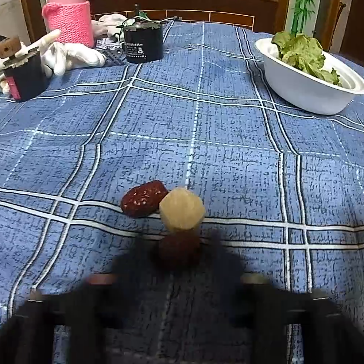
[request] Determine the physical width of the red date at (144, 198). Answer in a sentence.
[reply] I'd say 1.9 cm.
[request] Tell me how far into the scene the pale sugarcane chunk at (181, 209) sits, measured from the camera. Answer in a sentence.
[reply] I'd say 12.6 cm.
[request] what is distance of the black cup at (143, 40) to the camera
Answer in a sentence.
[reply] The depth is 26.9 cm.
